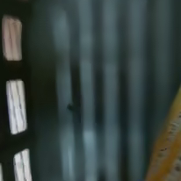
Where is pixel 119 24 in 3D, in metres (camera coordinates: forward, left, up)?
(0.154, -0.016, 0.034)

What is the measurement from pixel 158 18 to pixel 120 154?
7.7 cm

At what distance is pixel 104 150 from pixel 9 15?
8.5 cm

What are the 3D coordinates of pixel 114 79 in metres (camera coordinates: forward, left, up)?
(0.157, -0.014, 0.006)

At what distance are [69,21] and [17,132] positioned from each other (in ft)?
0.21

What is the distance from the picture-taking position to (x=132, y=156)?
0.523 feet

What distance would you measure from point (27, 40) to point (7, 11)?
20 mm

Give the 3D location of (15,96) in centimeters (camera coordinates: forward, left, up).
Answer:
(14.3, 3.6, -0.3)

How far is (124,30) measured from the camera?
153 mm

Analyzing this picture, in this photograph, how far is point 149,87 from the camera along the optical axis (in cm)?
15.3

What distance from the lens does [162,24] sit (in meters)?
0.15

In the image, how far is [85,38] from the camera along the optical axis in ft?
0.52

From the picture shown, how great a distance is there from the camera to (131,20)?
152 mm

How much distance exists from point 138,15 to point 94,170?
9.0cm

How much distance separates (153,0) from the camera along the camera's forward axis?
5.83 inches

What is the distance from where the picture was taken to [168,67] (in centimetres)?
15.0

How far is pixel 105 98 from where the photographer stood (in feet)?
0.52

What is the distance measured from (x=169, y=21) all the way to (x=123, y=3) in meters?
0.03
